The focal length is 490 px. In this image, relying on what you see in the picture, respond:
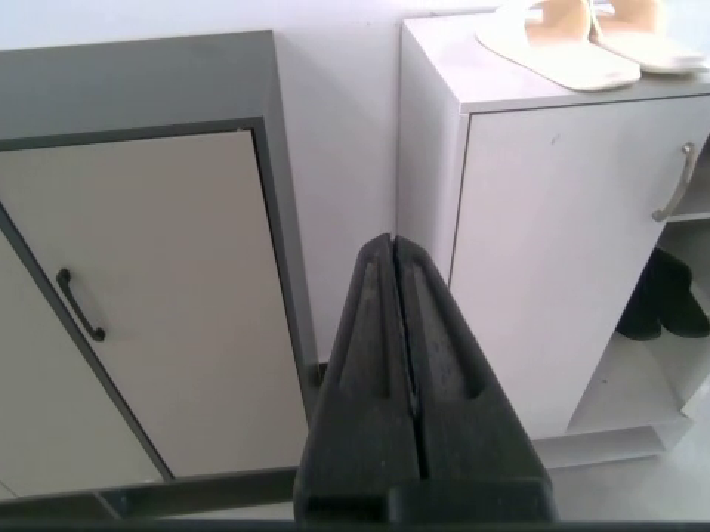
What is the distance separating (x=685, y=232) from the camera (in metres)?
0.88

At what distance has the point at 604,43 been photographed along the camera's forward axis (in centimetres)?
55.3

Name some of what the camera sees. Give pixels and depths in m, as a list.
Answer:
- door handle (682, 182): 0.534 m

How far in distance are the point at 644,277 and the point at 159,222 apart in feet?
2.63

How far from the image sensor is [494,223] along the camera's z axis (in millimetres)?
555

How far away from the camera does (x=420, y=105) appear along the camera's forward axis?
0.61 meters

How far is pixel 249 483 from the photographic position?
3.083 feet

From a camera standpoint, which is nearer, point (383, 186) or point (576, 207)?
point (576, 207)

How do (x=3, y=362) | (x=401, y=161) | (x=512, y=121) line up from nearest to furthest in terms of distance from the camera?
(x=512, y=121) → (x=3, y=362) → (x=401, y=161)

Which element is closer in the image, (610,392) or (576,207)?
(576,207)

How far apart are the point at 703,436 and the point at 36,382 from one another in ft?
4.19

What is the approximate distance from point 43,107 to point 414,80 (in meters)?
0.43

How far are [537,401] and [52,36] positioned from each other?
0.92m

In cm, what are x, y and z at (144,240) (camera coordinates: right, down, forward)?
(-22.8, -2.8, 51.9)

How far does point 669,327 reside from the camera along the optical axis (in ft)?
2.56

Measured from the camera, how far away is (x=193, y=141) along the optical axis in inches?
17.91

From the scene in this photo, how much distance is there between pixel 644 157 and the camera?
0.52 metres

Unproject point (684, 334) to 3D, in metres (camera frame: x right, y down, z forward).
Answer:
(0.540, 0.113, 0.776)
